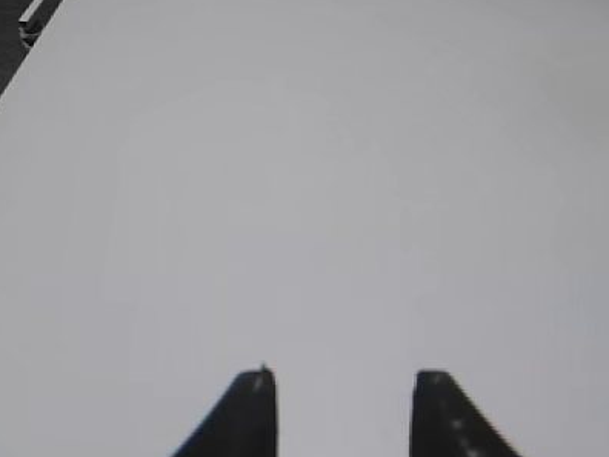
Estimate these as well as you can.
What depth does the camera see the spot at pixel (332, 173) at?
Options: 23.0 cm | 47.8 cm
47.8 cm
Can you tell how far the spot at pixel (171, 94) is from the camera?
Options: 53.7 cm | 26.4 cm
53.7 cm
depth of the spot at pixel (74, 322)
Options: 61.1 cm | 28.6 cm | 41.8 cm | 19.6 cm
41.8 cm
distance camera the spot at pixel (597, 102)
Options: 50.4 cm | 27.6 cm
50.4 cm
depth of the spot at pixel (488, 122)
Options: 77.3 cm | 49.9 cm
49.9 cm
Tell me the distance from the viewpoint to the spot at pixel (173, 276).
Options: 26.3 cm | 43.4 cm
43.4 cm
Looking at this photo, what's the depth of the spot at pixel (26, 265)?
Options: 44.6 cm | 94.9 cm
44.6 cm
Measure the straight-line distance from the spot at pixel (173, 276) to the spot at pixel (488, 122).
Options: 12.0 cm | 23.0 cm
23.0 cm
